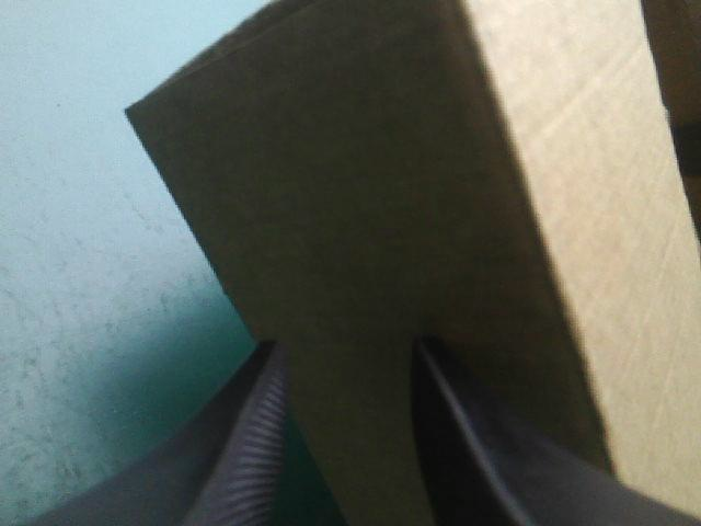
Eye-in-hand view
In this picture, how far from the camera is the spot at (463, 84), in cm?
8.7 centimetres
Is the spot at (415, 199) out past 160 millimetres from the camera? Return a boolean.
False
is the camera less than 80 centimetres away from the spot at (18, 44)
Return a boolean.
True
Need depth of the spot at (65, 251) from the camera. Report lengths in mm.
314 millimetres
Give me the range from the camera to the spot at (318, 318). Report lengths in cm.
14.2 centimetres
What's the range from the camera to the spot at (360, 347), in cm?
13.7 centimetres
